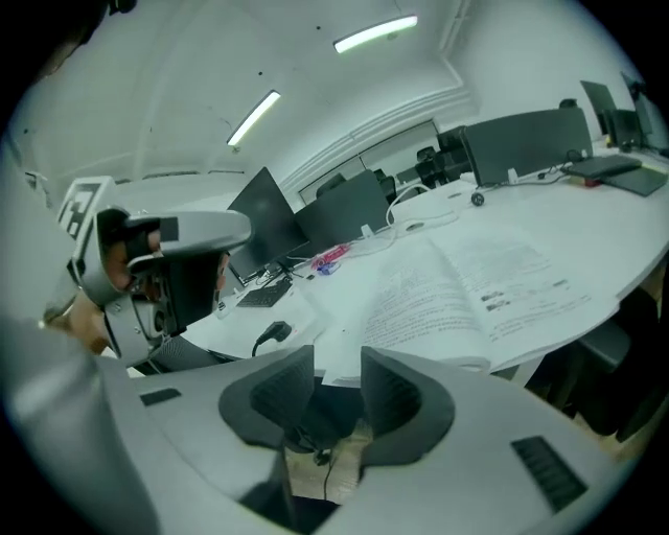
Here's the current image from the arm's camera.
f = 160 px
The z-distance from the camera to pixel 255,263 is 0.81 m.
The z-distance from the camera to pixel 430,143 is 2.50 m.
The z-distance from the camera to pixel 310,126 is 2.50 m.
